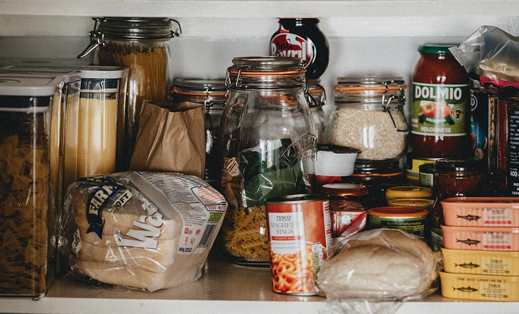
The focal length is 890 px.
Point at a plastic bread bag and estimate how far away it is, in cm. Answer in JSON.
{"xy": [140, 229], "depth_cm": 100.6}
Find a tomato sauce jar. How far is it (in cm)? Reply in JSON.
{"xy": [439, 105], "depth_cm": 123.5}
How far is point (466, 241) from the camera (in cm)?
100.0
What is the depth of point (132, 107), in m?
1.205
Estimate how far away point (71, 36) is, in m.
1.326
